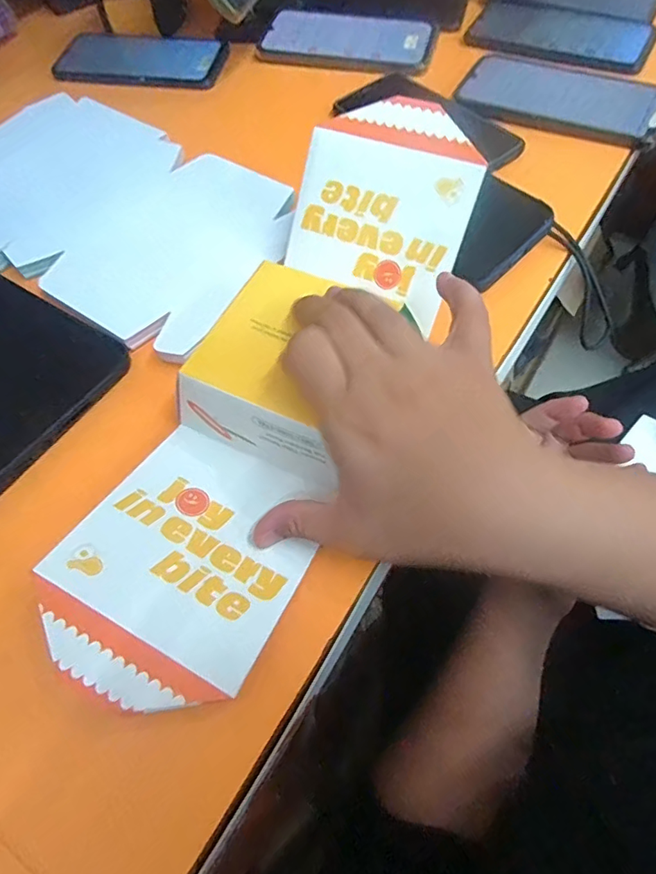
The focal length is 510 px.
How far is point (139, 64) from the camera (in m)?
0.508
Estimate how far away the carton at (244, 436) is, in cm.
28.0
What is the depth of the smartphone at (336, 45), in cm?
50.2
